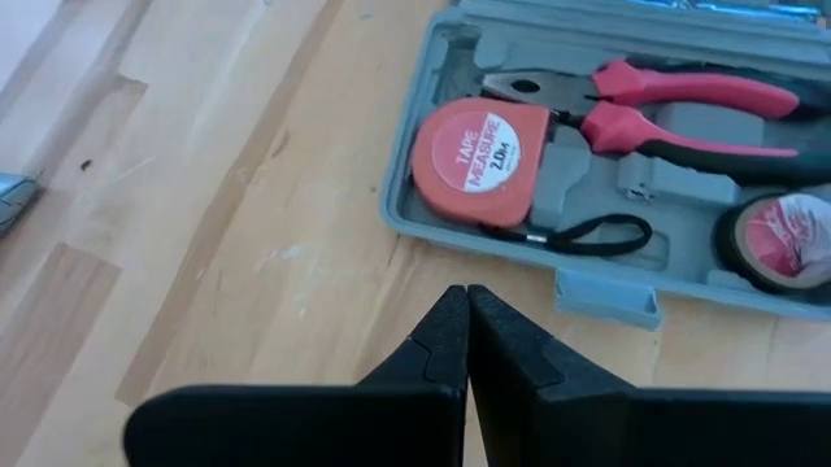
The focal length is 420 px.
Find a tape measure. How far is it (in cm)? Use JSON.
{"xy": [481, 140], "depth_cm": 20.1}
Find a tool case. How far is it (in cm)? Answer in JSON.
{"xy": [564, 36], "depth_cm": 21.6}
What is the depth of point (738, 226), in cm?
19.0
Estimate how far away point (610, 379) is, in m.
0.062
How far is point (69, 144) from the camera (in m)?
0.244
